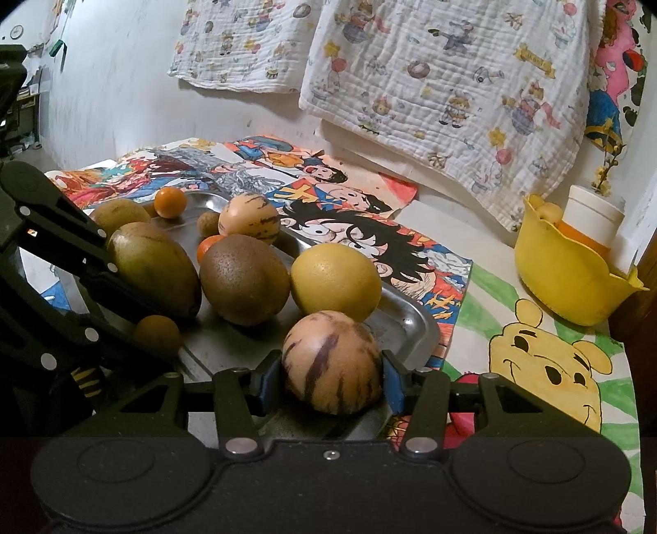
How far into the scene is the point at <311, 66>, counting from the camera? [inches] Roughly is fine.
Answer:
Approx. 17 in
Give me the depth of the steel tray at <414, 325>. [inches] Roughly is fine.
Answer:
Approx. 9 in
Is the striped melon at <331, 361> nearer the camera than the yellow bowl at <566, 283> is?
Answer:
Yes
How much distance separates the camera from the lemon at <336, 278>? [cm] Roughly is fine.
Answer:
Approx. 18 cm
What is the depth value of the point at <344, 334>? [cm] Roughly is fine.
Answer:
Approx. 12 cm
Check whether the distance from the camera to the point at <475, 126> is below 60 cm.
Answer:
Yes
